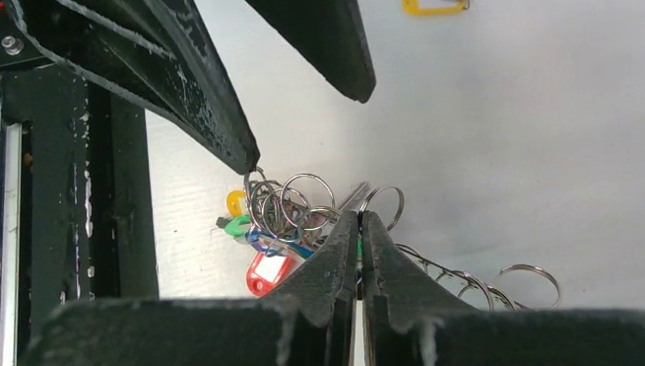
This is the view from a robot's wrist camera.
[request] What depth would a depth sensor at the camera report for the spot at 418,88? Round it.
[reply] ~30 centimeters
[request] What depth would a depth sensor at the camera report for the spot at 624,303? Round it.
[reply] ~24 centimeters
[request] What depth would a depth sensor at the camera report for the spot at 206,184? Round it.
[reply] ~30 centimeters
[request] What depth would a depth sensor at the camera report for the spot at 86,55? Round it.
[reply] ~14 centimeters
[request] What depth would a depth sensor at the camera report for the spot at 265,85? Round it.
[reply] ~32 centimeters
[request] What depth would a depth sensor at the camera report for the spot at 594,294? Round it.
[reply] ~25 centimeters
